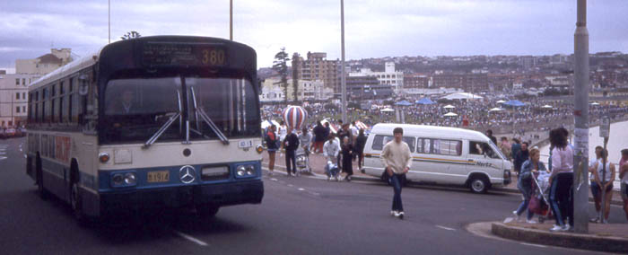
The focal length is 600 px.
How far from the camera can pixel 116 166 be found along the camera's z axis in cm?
814

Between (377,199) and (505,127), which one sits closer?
(377,199)

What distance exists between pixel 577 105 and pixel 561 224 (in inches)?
75.5

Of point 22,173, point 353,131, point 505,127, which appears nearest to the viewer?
point 22,173

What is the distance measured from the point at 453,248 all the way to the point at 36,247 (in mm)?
5925

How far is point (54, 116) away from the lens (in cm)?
1167

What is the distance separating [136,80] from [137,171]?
1.27 m

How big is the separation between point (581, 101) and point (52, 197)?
11816 mm

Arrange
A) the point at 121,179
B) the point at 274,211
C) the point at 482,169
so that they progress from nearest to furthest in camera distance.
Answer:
1. the point at 121,179
2. the point at 274,211
3. the point at 482,169

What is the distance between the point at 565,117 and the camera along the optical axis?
131 ft

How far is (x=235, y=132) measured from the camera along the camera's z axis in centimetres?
902

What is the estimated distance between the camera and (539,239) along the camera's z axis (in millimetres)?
9227

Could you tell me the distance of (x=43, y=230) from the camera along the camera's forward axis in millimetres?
10000

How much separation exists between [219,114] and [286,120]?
1426 inches

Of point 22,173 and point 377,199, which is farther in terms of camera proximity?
point 22,173

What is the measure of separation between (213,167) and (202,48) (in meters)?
1.76

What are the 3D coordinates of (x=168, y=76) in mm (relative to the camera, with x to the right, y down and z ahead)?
(-2092, -728, 8625)

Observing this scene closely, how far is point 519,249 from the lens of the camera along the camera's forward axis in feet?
28.4

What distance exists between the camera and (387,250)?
8.12 meters

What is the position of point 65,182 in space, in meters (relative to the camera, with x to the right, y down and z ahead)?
(-4.42, 0.98, 10.72)

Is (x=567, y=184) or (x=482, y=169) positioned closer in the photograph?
(x=567, y=184)

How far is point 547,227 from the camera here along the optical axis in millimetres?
9961

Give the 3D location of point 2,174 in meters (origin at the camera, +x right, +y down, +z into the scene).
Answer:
(-11.22, 1.69, 21.62)
